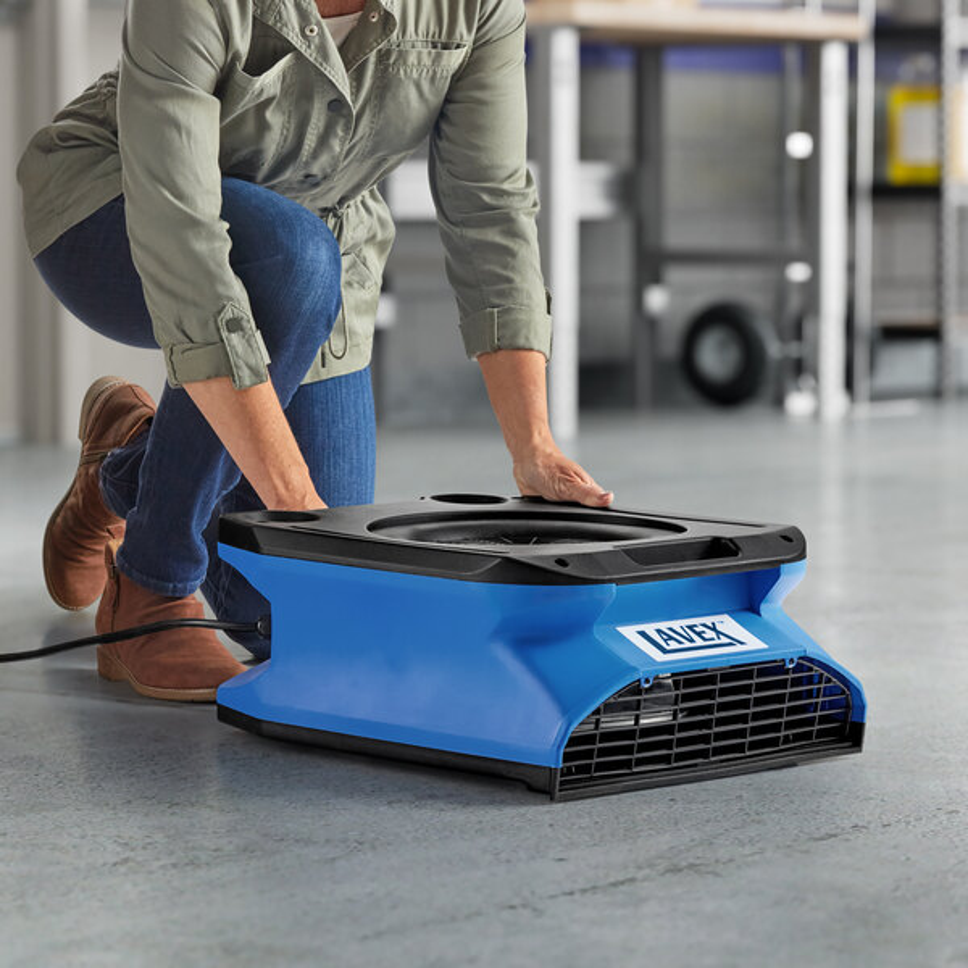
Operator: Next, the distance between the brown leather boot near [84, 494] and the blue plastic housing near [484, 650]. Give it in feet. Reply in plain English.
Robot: The blue plastic housing near [484, 650] lies at a distance from the brown leather boot near [84, 494] of about 2.6 ft.
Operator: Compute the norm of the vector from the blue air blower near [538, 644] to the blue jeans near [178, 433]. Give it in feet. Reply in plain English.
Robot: The distance separating the blue air blower near [538, 644] and the blue jeans near [178, 433] is roughly 1.6 ft.
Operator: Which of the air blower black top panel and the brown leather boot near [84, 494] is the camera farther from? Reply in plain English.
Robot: When the air blower black top panel and the brown leather boot near [84, 494] are compared by camera distance, the farther is the brown leather boot.
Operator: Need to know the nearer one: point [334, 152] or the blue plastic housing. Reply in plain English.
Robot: In the comparison between point [334, 152] and the blue plastic housing, the closer to the camera is the blue plastic housing.
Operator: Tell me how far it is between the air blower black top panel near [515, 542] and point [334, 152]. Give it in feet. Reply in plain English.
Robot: Measured point to point, the air blower black top panel near [515, 542] and point [334, 152] are 1.3 ft apart.
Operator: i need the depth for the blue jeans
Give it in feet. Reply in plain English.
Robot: The camera is separated from the blue jeans by 8.4 ft.
